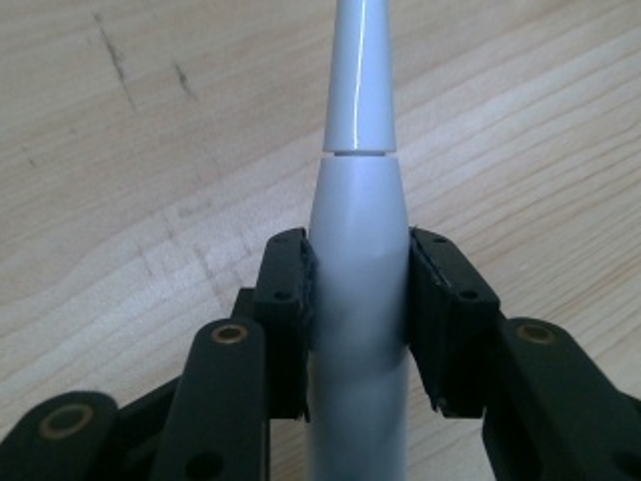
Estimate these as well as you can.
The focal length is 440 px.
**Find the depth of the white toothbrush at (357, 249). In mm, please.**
Its depth is about 93 millimetres.

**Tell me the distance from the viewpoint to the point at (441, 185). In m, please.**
0.165 metres, roughly.

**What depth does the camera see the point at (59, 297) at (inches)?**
Looks like 6.0 inches.

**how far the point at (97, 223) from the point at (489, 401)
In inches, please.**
The distance is about 5.5 inches.

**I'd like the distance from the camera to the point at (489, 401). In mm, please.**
Estimated at 75 millimetres.

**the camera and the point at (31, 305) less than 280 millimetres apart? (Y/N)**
Y

